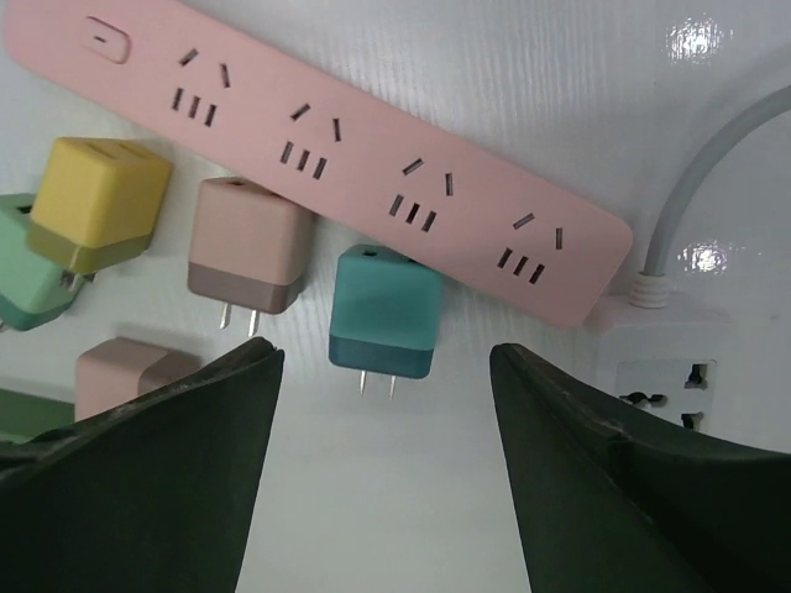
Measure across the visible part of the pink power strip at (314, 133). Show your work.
True span ≈ 4.3 cm
Opposite edges: (284, 195), (339, 82)
Span in the image = √((339 - 284)² + (195 - 82)²) = 126 px
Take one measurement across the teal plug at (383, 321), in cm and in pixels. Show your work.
True span ≈ 4.0 cm
Opposite edges: (333, 315), (438, 328)
Span in the image = √((438 - 333)² + (328 - 315)²) = 106 px
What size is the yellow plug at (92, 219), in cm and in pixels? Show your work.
True span ≈ 5.5 cm
Opposite edges: (75, 274), (119, 140)
Span in the image = √((119 - 75)² + (274 - 140)²) = 141 px
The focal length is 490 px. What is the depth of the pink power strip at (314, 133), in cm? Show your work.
Distance from the camera = focal length × true span / span in the image = 490 × 4.3 / 126 = 16.7 cm
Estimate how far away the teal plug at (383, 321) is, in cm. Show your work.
Distance from the camera = focal length × true span / span in the image = 490 × 4.0 / 106 = 18.5 cm
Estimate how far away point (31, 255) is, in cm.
19.4
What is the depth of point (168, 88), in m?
0.167
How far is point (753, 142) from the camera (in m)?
0.174
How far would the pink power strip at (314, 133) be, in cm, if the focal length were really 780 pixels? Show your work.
Distance from the camera = focal length × true span / span in the image = 780 × 4.3 / 126 = 26.6 cm
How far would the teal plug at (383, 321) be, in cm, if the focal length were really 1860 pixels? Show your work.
Distance from the camera = focal length × true span / span in the image = 1860 × 4.0 / 106 = 70.2 cm
